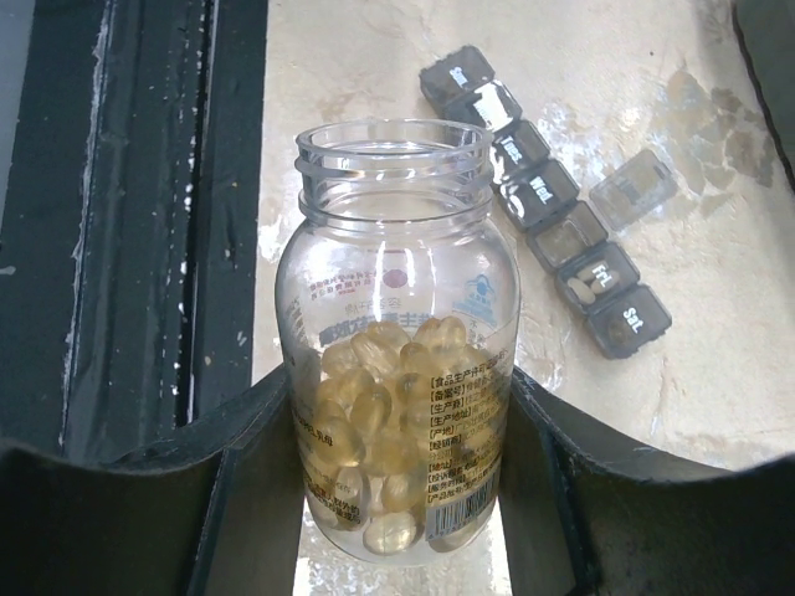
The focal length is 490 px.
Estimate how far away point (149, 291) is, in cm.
28.4
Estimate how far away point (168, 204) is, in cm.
29.4
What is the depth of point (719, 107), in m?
0.303
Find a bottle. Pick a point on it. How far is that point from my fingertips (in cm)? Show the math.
Where the fingertips would meet: pixel (402, 364), depth ≈ 14.9 cm
Bottle: pixel (399, 276), depth ≈ 8.6 cm
Ahead = object depth - fingertip depth = 8.6 - 14.9 = -6.3 cm
Right of the fingertips ≈ 0.0 cm
Down from the fingertips ≈ -2.3 cm
Straight-line distance = sqrt(ahead^2 + right^2 + down^2) = sqrt((-6.3)^2 + 0.0^2 + (-2.3)^2) = 6.7 cm
